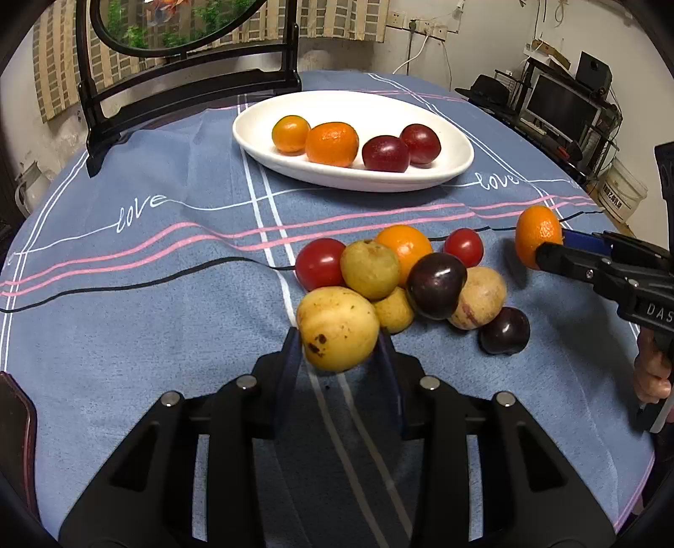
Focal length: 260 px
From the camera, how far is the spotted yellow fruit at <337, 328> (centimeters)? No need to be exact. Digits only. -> 10
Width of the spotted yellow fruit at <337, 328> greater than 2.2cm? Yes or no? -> Yes
